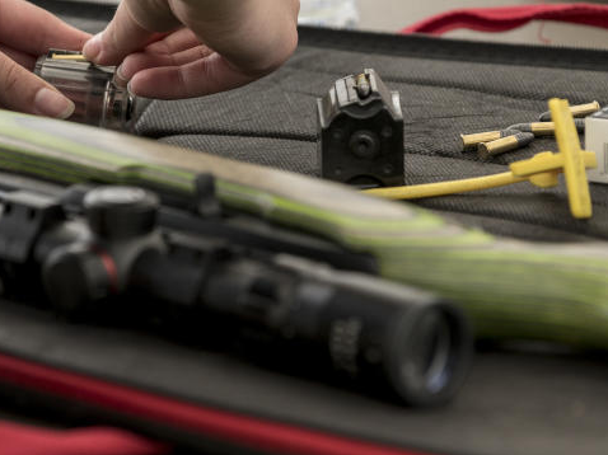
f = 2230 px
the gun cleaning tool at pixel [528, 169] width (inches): 2.1
